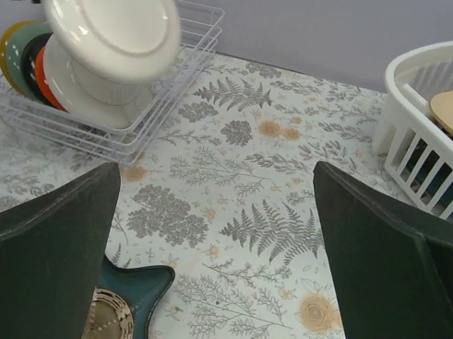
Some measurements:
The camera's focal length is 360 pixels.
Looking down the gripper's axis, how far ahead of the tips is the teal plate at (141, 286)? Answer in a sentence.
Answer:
Along the gripper's pointing direction, the teal plate at (141, 286) lies ahead of the fingertips by 5.2 centimeters.
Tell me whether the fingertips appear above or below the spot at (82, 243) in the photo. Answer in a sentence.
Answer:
The fingertips appear above the spot at (82, 243) in the photo.
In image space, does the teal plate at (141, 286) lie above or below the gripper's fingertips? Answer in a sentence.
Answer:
In the picture, the teal plate at (141, 286) is below the gripper's fingertips.
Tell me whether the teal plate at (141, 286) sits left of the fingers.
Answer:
yes
